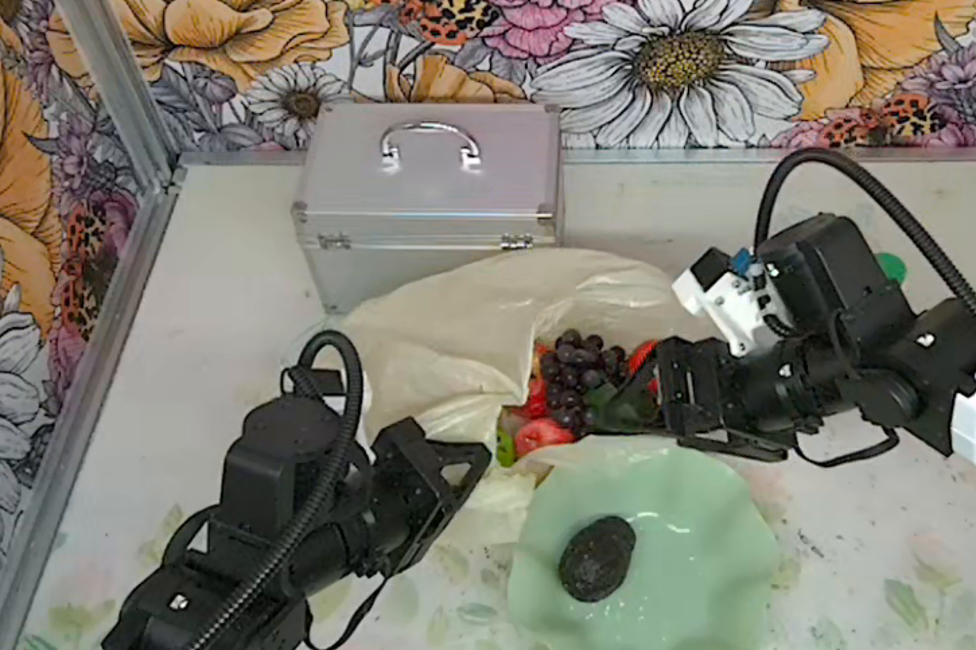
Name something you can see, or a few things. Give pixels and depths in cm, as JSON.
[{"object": "silver metal case", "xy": [388, 193], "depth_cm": 100.9}]
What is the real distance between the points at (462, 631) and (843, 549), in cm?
34.6
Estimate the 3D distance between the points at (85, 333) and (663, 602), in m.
0.700
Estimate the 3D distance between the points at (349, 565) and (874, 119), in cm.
87.3
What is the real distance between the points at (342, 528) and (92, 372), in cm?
61.3
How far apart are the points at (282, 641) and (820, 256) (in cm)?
38.2
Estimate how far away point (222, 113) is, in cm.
124.7
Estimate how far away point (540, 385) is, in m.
0.965
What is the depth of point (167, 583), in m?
0.562
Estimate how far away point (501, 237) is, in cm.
99.7
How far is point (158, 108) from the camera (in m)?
1.232
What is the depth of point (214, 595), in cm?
55.9
